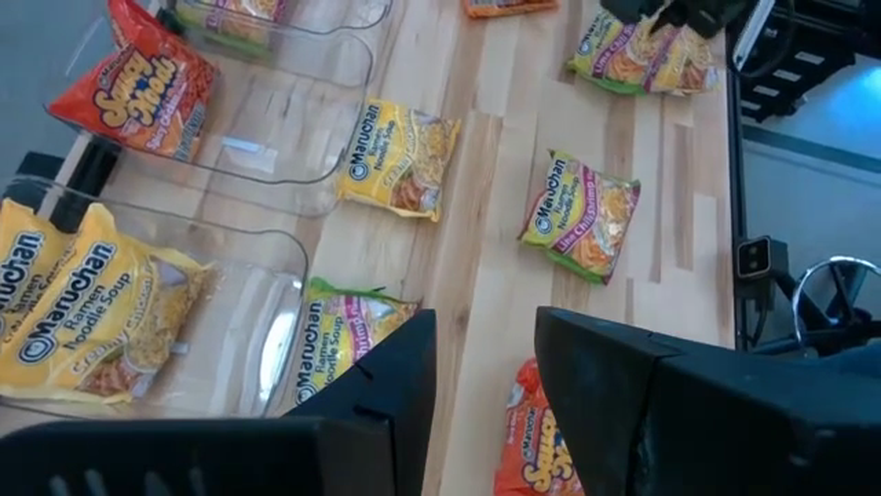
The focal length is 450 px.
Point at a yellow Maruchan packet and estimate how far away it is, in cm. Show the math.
Position in the image: (87, 352)
Edges: (44, 294), (160, 366)
Span in pixels = sqrt((160 - 44)^2 + (366 - 294)^2) = 137 px
Real span: about 10.7 cm
Depth = focal length * real span / span in pixels = 450 * 10.7 / 137 = 35.1 cm
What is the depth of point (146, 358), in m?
0.380
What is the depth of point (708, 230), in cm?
56.8
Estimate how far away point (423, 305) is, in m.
0.477
